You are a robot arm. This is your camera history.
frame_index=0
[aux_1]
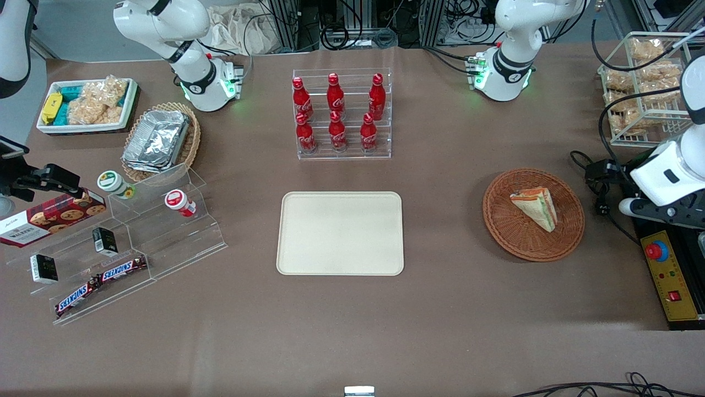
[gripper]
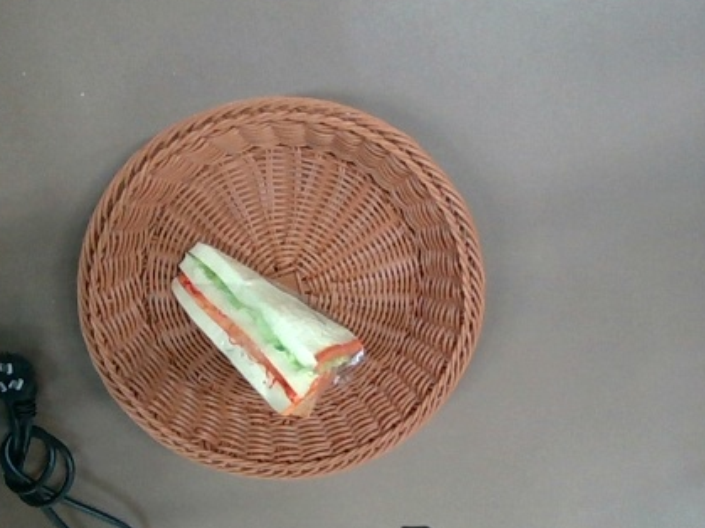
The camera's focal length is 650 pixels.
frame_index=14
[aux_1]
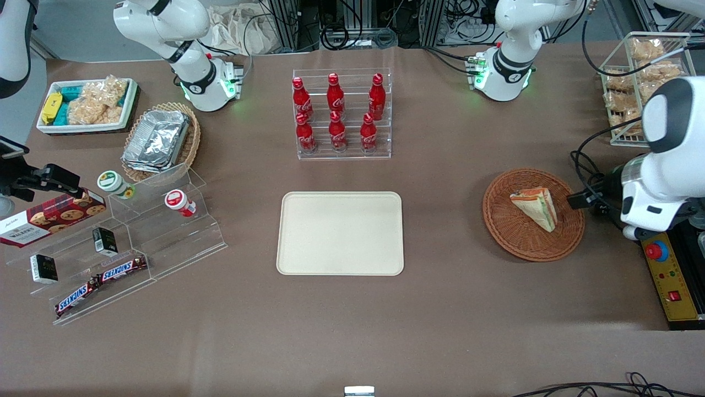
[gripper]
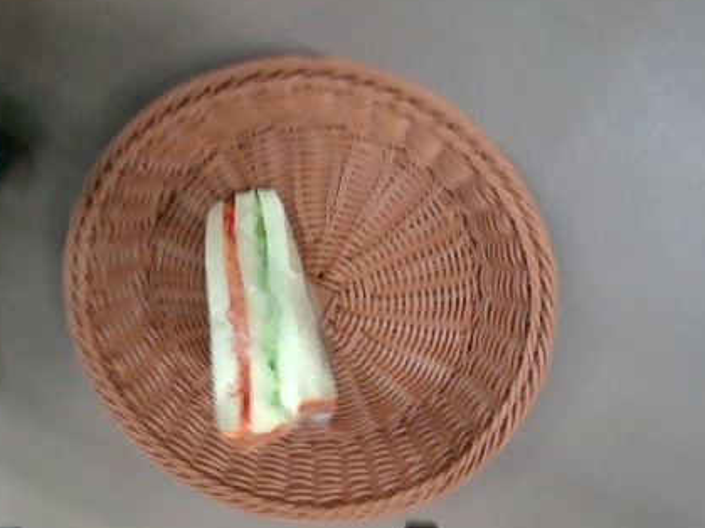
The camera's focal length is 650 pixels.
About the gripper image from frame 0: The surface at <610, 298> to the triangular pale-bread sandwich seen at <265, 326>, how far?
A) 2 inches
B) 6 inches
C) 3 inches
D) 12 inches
D) 12 inches
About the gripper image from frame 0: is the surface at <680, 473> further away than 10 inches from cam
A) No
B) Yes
B) Yes
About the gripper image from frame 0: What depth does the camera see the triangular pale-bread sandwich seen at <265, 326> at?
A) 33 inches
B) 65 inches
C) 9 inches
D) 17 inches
D) 17 inches
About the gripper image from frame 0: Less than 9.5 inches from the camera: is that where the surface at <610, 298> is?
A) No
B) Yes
A) No
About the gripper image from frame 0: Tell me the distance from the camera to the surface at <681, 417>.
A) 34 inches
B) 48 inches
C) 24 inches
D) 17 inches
C) 24 inches
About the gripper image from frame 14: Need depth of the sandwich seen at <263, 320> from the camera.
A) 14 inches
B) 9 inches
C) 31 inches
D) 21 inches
A) 14 inches
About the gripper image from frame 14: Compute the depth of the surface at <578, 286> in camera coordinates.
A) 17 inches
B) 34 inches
A) 17 inches
